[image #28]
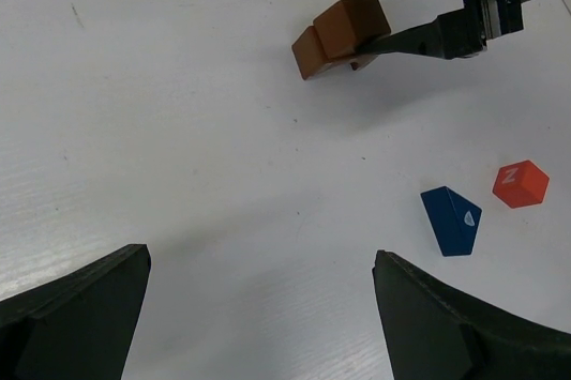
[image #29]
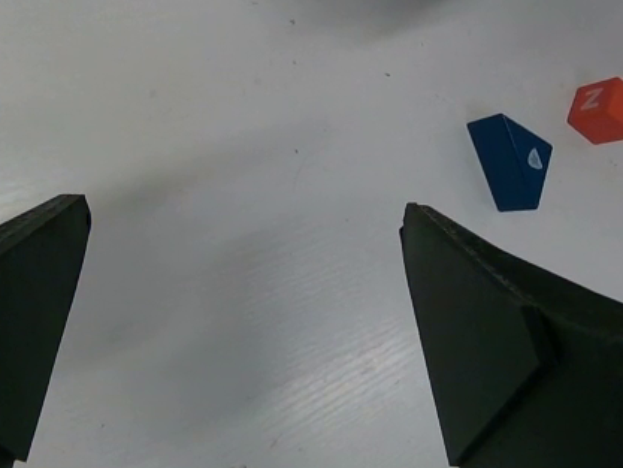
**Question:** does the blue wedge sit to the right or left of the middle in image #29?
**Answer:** Right

